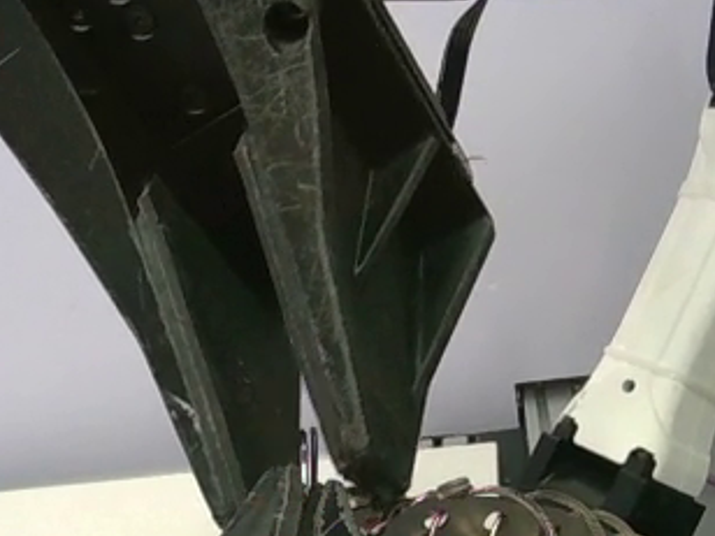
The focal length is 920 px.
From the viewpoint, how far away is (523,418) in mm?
780

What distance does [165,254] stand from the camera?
172mm

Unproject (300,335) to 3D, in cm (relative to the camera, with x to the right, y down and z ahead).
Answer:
(-1.0, 1.2, 15.4)

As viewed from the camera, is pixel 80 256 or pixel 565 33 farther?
pixel 80 256

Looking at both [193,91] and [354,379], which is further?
[193,91]

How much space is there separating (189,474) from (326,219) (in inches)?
26.68

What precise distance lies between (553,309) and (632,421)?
1.065 feet

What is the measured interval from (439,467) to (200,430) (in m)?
0.589

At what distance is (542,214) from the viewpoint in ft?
2.406

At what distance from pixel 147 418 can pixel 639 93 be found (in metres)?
0.508

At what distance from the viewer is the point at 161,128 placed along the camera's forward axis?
0.608 feet

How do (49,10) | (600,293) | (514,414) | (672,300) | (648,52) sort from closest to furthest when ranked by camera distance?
(49,10), (672,300), (648,52), (600,293), (514,414)

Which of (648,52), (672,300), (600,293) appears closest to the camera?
(672,300)

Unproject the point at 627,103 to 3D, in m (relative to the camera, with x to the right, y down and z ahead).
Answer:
(0.197, -0.118, 0.692)

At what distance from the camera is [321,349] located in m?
0.152

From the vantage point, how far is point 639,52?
2.219 feet

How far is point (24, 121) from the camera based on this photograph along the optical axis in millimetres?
181

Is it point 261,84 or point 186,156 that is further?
point 186,156

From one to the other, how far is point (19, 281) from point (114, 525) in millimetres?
231

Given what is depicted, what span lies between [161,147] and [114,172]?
0.012 m

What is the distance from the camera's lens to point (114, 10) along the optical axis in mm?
180

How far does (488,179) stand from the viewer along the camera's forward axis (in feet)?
2.380

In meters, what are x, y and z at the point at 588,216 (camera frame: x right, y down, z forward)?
(0.180, -0.038, 0.731)
